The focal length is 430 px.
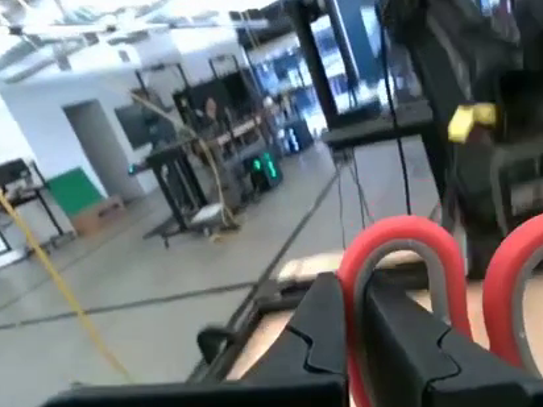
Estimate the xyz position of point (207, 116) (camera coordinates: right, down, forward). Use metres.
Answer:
(-0.697, -0.970, 4.892)

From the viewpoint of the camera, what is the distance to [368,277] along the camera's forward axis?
9.8cm

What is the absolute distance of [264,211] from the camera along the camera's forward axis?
4.922 m

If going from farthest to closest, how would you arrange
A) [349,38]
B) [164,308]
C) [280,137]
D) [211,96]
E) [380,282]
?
[280,137] → [211,96] → [164,308] → [349,38] → [380,282]

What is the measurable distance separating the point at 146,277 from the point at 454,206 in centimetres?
407.8

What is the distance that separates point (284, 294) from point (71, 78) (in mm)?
5931

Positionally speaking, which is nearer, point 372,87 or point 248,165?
point 372,87

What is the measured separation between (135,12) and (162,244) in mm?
2855

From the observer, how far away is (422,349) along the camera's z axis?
0.064 m

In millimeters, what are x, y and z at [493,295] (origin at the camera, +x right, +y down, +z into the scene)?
(49, 20, 89)

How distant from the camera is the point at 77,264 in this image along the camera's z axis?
5.546 metres

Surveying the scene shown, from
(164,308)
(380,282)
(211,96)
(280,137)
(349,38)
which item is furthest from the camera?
(280,137)

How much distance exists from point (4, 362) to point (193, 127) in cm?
278.9

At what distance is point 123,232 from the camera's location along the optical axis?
6.154m

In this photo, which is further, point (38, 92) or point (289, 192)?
point (38, 92)

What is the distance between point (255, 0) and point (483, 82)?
224.92 inches

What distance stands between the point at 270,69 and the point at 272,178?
4.598 feet

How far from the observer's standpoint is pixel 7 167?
544.1 cm

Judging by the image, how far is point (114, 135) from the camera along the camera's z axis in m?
5.967

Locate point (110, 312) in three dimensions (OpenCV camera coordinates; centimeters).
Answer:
(-135.4, 92.8, 373.3)

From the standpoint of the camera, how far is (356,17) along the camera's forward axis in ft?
3.626

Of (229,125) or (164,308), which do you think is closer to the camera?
(164,308)

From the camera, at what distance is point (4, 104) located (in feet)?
18.541
